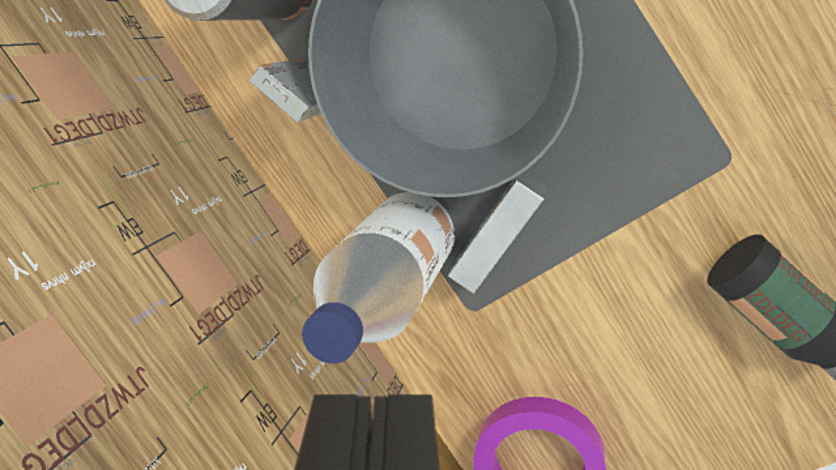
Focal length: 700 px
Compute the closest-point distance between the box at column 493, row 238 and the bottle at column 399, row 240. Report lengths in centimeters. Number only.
0.7
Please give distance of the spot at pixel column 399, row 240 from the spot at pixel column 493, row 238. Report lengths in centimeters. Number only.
9.6
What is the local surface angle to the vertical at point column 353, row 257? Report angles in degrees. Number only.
26
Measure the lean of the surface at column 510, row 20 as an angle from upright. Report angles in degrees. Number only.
90
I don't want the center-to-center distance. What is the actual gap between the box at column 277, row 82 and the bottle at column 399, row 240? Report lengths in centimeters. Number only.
8.1
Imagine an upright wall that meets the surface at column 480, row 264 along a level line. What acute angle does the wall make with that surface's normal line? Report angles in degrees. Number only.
0
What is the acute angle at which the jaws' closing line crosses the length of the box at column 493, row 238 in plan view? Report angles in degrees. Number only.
57
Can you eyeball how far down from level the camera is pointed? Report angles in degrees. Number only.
68
